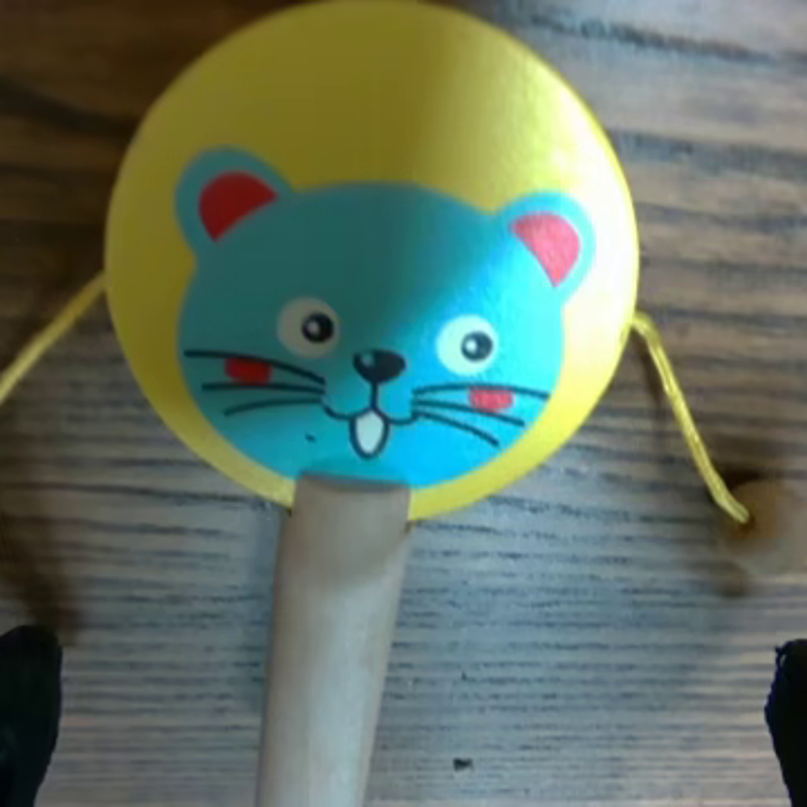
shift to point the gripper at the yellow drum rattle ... left 0 cm, up 5 cm
